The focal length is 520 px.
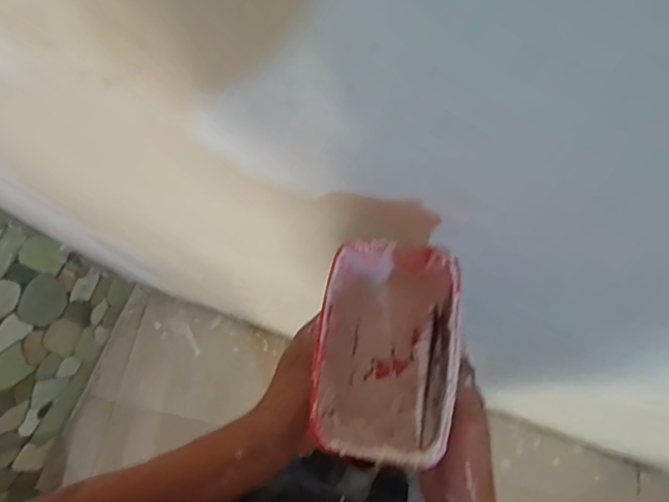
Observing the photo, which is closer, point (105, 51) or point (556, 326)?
point (105, 51)

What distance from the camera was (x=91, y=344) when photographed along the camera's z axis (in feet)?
6.160

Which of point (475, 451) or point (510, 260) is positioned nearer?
point (475, 451)

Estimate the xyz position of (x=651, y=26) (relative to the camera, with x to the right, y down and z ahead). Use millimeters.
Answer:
(392, -278, 638)

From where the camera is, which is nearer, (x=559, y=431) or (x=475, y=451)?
(x=475, y=451)

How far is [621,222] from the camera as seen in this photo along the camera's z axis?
0.707m

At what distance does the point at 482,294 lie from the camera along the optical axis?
83.8cm

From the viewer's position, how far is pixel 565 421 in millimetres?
1685

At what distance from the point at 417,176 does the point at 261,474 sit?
551mm

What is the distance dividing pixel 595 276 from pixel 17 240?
4.552ft

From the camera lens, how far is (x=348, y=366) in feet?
1.483

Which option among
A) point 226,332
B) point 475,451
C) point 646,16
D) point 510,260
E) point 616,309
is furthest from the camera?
point 226,332

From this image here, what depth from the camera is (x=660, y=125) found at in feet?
2.188

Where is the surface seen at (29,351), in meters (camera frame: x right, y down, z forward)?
(-0.932, 0.309, 1.578)

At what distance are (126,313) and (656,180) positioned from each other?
1.813 meters

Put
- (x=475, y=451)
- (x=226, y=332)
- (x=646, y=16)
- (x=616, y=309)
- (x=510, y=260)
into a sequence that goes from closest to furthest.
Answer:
(x=475, y=451), (x=646, y=16), (x=616, y=309), (x=510, y=260), (x=226, y=332)

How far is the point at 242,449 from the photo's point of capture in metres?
0.406

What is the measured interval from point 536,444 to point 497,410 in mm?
165

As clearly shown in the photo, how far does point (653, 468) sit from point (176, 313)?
1664mm

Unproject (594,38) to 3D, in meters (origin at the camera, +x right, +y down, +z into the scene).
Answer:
(0.336, -0.275, 0.668)

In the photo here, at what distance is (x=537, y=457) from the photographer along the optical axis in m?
1.715

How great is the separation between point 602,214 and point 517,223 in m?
0.117

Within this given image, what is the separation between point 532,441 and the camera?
172.7cm
